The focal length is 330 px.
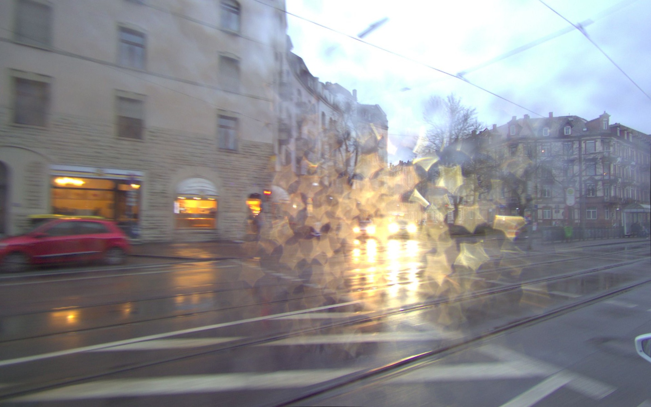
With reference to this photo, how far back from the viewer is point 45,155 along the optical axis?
14.9 meters

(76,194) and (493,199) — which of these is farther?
(76,194)

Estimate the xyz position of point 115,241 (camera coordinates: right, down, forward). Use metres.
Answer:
(-7.29, 1.19, 11.44)

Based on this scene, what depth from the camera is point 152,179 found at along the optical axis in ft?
57.0

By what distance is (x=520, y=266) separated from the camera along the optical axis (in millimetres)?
16771

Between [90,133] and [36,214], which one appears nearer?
[36,214]

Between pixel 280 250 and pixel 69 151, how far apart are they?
10.7 m

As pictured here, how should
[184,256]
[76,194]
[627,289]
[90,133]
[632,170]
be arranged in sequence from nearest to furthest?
1. [627,289]
2. [184,256]
3. [90,133]
4. [76,194]
5. [632,170]

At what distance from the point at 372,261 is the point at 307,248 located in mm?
5756

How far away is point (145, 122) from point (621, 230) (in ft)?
123

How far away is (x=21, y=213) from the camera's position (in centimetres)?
1440

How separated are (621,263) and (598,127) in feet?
202

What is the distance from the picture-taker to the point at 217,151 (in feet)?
63.5

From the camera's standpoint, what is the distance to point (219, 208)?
19356 millimetres

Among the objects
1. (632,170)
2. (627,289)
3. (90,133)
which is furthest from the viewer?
(632,170)

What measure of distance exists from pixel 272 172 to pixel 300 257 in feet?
36.5

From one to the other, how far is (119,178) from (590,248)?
2328cm

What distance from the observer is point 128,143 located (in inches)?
661

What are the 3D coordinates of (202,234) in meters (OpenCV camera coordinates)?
(-7.02, 1.56, 18.72)

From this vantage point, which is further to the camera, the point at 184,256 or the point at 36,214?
the point at 36,214

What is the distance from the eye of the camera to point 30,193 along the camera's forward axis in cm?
1461

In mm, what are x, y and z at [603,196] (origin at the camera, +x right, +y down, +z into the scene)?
(46354, -1560, 56228)

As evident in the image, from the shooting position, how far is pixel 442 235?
27580mm
